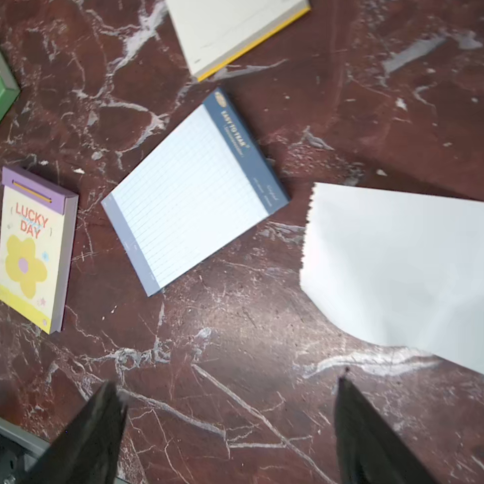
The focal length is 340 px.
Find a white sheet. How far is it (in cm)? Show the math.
Position in the image: (416, 266)
Opposite edges: (397, 345), (429, 195)
Span in pixels = sqrt((429 - 397)^2 + (345 - 195)^2) = 153 px
Physical span: about 8.8 cm
Depth = focal length * physical span / span in pixels = 340 * 8.8 / 153 = 19.6 cm
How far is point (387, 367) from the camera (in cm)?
22.6
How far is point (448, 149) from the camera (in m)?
0.197
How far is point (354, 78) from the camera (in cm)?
21.4
